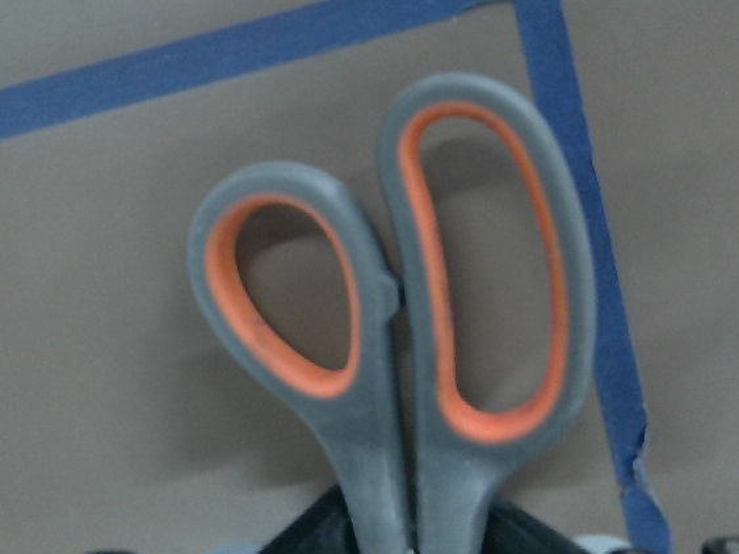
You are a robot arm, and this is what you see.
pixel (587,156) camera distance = 13.3 centimeters
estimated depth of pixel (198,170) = 13.2 centimeters
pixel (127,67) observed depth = 12.9 centimeters
